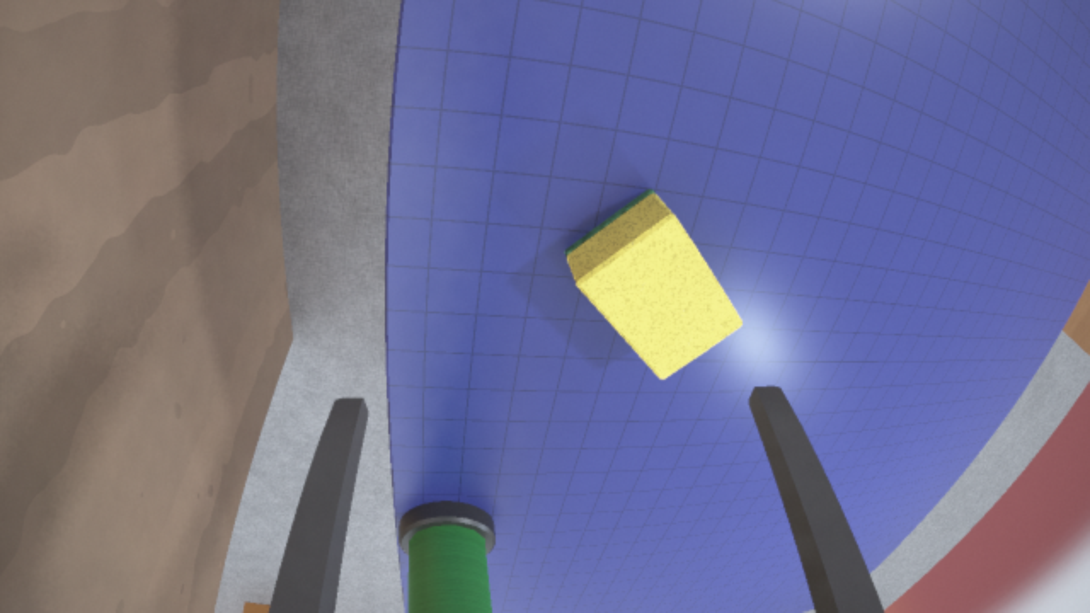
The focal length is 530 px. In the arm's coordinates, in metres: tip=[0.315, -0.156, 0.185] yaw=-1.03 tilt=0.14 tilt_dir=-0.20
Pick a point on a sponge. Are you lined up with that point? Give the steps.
Sponge: at (653, 285)
Going straight down, the gripper lands at: (503, 156)
Error right in the image ≈ 0.079 m
Error up in the image ≈ -0.065 m
Image right, in the arm's axes = (cos(yaw), sin(yaw)) = (cos(-1.03), sin(-1.03)) = (0.515, -0.857)
Image up, in the arm's axes = (-sin(yaw), cos(yaw)) = (0.857, 0.515)
Move = error right · image right + error up · image up = 0.079 · (0.515, -0.857) + (-0.065) · (0.857, 0.515) = (-0.015, -0.101) m
New position = tip + move = (0.315, -0.156) + (-0.015, -0.101) = (0.300, -0.257) m
Distance to move = √((-0.015)² + (-0.101)²) = 0.102 m
Lined up (within 0.02 m)? 0.102 ≥ 0.02, so no
